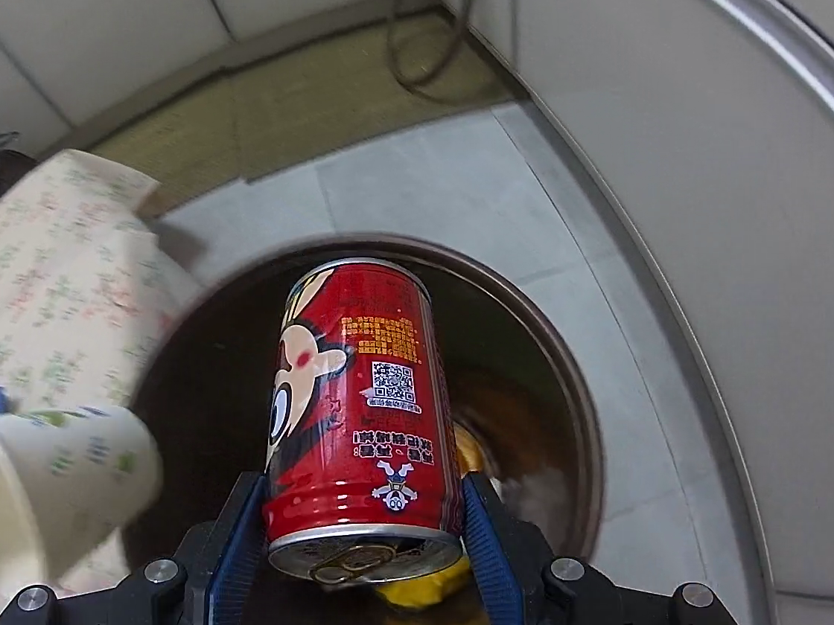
Prompt: What does the red can measure across?
A) 156 millimeters B) 86 millimeters C) 47 millimeters D) 26 millimeters
Response: C) 47 millimeters

Prompt: The floral cloth or the red can, farther from camera?
A) the floral cloth B) the red can
Response: A) the floral cloth

